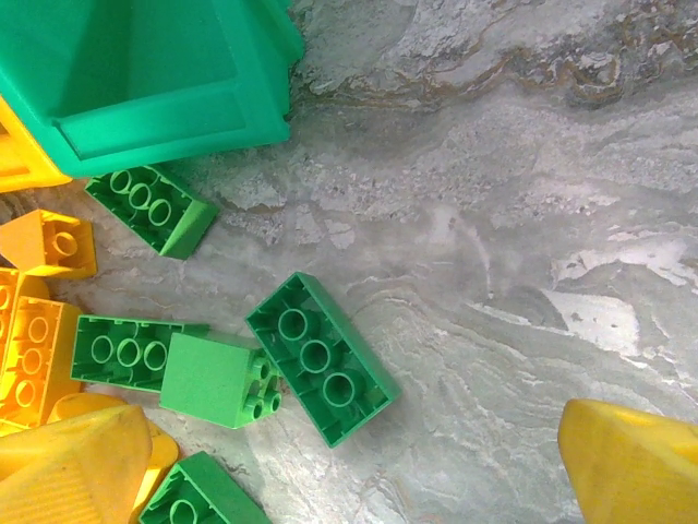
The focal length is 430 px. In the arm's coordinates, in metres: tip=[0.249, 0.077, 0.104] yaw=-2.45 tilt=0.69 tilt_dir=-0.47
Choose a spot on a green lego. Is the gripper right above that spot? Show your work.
Green lego: at (325, 360)
Spot straight below the gripper: (422, 384)
Gap right in the image ≈ -0.038 m
Gap up in the image ≈ 0.009 m
Image right, in the arm's axes = (cos(yaw), sin(yaw)) = (cos(-2.45), sin(-2.45)) = (-0.770, -0.638)
Image up, in the arm's axes = (-sin(yaw), cos(yaw)) = (0.638, -0.770)
Move = gap right × image right + gap up × image up = -0.038 × (-0.770, -0.638) + 0.009 × (0.638, -0.770) = (0.035, 0.017) m
Goal = tip + move = (0.249, 0.077) + (0.035, 0.017) = (0.284, 0.094) m
Distance to move = √(0.035² + 0.017²) = 0.039 m
Lined up (within 0.02 m)? 0.039 ≥ 0.02, so no
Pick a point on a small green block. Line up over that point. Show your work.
Small green block: at (156, 206)
Spot straight below the gripper: (422, 384)
Gap right in the image ≈ -0.122 m
Gap up in the image ≈ 0.084 m
Image right, in the arm's axes = (cos(yaw), sin(yaw)) = (cos(-2.45), sin(-2.45)) = (-0.770, -0.638)
Image up, in the arm's axes = (-sin(yaw), cos(yaw)) = (0.638, -0.770)
Move = gap right × image right + gap up × image up = -0.122 × (-0.770, -0.638) + 0.084 × (0.638, -0.770) = (0.148, 0.013) m
Goal = tip + move = (0.249, 0.077) + (0.148, 0.013) = (0.397, 0.090) m
Distance to move = √(0.148² + 0.013²) = 0.149 m
Lined up to begin with (within 0.02 m)? 0.149 ≥ 0.02, so no
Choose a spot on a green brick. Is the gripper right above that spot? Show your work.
Green brick: at (120, 352)
Spot straight below the gripper: (422, 384)
Gap right in the image ≈ -0.138 m
Gap up in the image ≈ 0.014 m
Image right, in the arm's axes = (cos(yaw), sin(yaw)) = (cos(-2.45), sin(-2.45)) = (-0.770, -0.638)
Image up, in the arm's axes = (-sin(yaw), cos(yaw)) = (0.638, -0.770)
Move = gap right × image right + gap up × image up = -0.138 × (-0.770, -0.638) + 0.014 × (0.638, -0.770) = (0.115, 0.077) m
Goal = tip + move = (0.249, 0.077) + (0.115, 0.077) = (0.364, 0.154) m
Distance to move = √(0.115² + 0.077²) = 0.138 m
Lined up (within 0.02 m)? 0.138 ≥ 0.02, so no
